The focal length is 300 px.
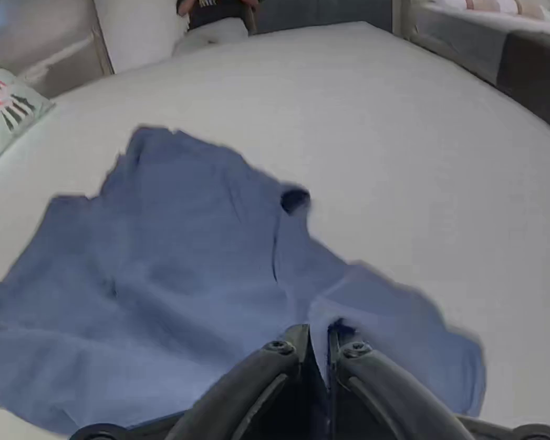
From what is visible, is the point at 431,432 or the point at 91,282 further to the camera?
the point at 91,282

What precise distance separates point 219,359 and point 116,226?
21.2cm

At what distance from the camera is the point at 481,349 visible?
0.519ft

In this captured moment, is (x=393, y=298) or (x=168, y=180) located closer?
(x=393, y=298)

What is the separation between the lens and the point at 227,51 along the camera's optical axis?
977 millimetres

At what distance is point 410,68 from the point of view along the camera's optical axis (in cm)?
57.5

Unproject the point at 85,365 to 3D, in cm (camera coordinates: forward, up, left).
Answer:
(18.8, -11.2, 15.0)

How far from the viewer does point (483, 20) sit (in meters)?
1.279

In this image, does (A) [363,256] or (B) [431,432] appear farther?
(A) [363,256]

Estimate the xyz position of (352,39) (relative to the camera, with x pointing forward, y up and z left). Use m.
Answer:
(0.861, 0.610, -0.244)

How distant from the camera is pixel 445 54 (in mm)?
1778

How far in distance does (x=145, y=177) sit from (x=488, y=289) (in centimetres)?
39.6

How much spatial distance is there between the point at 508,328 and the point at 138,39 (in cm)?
310.3

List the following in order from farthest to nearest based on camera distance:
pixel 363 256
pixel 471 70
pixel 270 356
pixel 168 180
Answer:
1. pixel 471 70
2. pixel 168 180
3. pixel 363 256
4. pixel 270 356

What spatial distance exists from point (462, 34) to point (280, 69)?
1.757m

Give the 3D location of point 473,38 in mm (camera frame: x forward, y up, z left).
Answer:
(1399, 1191, -1253)

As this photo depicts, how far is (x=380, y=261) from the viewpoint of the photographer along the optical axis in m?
0.234

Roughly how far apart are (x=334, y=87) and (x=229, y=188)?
1.136ft

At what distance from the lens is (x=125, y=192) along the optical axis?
14.19 inches

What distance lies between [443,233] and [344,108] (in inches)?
11.52

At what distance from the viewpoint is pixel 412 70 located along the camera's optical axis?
1.844 feet

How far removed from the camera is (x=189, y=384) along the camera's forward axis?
174mm

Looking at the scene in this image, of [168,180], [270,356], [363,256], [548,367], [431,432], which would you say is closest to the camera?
[431,432]
